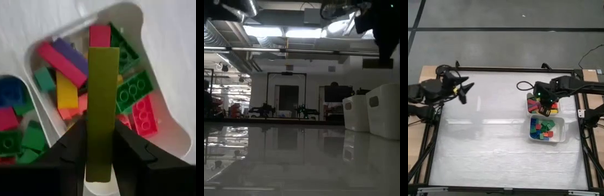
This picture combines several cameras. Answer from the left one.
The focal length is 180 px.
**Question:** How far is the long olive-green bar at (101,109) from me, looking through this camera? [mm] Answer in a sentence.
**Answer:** The distance from the camera to the long olive-green bar at (101,109) is 89 mm.

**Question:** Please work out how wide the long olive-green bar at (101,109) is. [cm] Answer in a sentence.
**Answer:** The real width of the long olive-green bar at (101,109) is roughly 1.4 cm.

